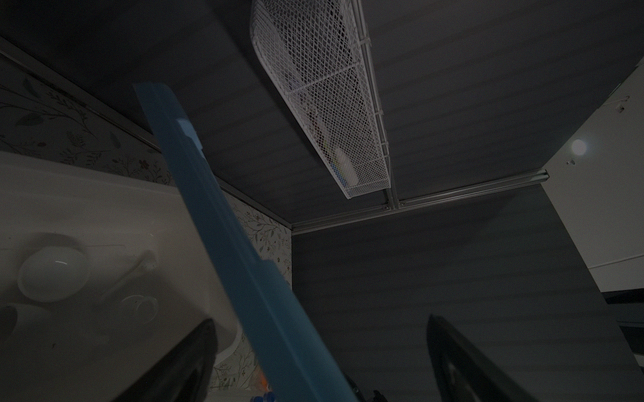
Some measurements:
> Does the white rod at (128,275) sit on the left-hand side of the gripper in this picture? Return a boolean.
true
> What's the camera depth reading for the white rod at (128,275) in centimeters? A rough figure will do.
38 cm
